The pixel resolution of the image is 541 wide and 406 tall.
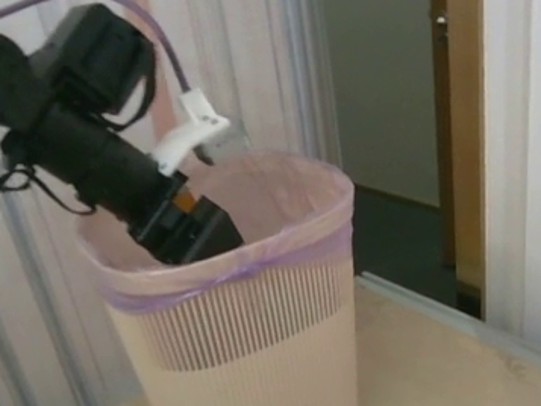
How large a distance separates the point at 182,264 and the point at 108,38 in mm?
177

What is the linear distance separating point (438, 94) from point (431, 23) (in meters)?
0.377

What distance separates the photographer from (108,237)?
0.545 meters

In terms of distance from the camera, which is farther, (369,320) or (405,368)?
(369,320)

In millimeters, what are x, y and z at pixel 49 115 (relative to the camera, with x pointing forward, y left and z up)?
(421, 155, 61)

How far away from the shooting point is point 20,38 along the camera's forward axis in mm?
690

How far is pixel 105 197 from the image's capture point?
1.526 feet

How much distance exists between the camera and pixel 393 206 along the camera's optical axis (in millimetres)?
3270

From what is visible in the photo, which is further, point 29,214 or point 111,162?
point 29,214

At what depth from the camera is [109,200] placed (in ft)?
1.535

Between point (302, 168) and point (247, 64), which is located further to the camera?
point (247, 64)

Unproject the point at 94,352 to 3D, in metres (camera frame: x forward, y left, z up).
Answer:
(0.825, 0.249, -0.211)

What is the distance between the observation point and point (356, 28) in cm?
303.1

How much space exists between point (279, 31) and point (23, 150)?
1.766ft

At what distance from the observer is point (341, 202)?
1.716 ft

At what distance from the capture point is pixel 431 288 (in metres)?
2.427

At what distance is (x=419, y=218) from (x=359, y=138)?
1.865ft
